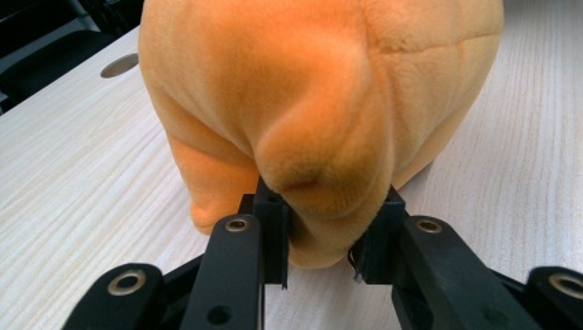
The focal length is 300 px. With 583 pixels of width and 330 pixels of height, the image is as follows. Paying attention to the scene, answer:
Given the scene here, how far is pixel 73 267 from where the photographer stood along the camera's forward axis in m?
0.155

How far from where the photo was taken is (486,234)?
117 mm

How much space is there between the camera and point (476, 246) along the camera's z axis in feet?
0.378

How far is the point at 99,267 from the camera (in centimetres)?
15.1

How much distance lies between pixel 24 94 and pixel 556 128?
1296 mm

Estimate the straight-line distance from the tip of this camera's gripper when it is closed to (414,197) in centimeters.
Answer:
5.2

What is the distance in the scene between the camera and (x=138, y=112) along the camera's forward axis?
25.1 cm

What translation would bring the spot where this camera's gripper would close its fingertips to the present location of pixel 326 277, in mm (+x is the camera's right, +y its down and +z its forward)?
(5, 38, 7)

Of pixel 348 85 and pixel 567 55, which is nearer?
pixel 348 85

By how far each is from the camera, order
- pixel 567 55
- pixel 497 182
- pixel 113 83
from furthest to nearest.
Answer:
pixel 113 83, pixel 567 55, pixel 497 182

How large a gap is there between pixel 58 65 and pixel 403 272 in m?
1.339

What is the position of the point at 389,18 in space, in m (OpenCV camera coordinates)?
(0.023, -0.034, 0.070)

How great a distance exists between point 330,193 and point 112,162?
7.89 inches

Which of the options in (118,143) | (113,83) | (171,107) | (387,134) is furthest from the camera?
(113,83)

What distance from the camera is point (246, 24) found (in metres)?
0.070

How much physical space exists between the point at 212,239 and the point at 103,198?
0.509 feet

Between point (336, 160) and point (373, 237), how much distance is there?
0.103 feet

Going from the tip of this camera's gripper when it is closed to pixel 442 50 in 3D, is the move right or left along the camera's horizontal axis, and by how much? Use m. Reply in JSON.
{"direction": "right", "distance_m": 0.028}

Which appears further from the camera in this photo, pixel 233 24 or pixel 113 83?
pixel 113 83

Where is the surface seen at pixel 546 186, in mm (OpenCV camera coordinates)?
(107, 9, 125)

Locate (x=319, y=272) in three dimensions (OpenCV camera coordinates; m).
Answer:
(0.011, 0.044, 0.123)

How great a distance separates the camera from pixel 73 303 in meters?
0.140

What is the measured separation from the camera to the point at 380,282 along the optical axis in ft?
0.269

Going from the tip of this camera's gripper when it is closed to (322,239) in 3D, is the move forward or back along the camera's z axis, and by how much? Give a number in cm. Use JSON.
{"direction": "back", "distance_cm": 3.3}

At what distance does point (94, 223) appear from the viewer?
173 mm
